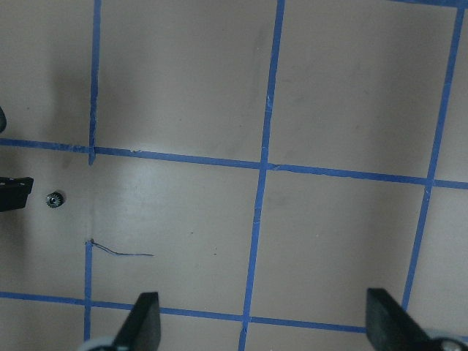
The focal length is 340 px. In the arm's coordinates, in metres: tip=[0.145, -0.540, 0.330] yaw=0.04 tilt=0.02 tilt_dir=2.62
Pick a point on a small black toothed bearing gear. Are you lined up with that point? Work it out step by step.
Small black toothed bearing gear: pixel (54, 200)
Spot straight below the gripper: (249, 192)
Offset right in the picture ≈ -0.284 m
Offset up in the picture ≈ -0.006 m
Picture right, in the arm's axes = (cos(yaw), sin(yaw)) = (cos(0.04), sin(0.04)) = (0.999, 0.040)
Picture up, in the arm's axes = (-sin(yaw), cos(yaw)) = (-0.040, 0.999)
Move = offset right * picture right + offset up * picture up = -0.284 * (0.999, 0.040) + (-0.006) * (-0.040, 0.999) = (-0.283, -0.017) m
New position = tip + move = (0.145, -0.540) + (-0.283, -0.017) = (-0.138, -0.557) m
Distance to move = sqrt((-0.283)^2 + (-0.017)^2) = 0.284 m
Lined up (within 0.02 m)? 0.284 >= 0.02, so no
